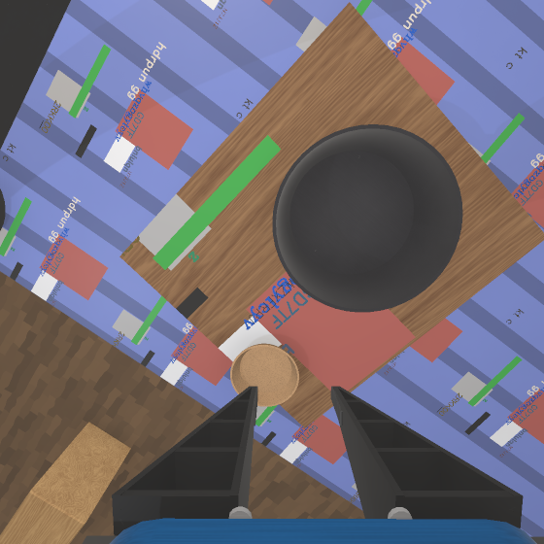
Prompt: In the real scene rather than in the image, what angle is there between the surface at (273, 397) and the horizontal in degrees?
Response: 67 degrees

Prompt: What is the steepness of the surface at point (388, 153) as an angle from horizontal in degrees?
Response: 76 degrees

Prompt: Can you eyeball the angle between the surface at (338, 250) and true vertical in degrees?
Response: 90 degrees

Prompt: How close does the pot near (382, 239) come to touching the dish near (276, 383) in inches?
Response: 3.2 inches

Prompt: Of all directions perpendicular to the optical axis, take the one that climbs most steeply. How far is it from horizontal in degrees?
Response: 15 degrees

